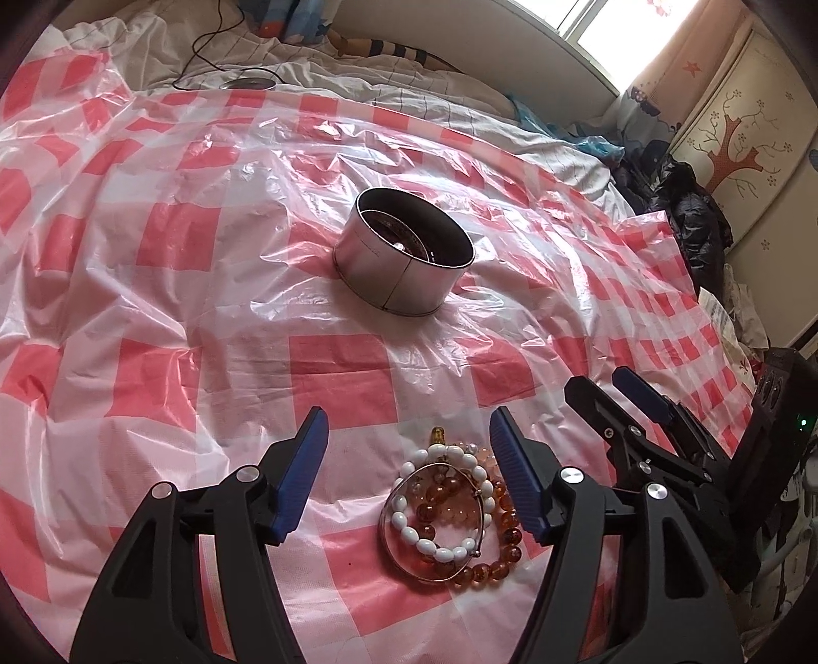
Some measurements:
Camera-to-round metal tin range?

That's 8in.

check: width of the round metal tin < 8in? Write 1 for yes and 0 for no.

1

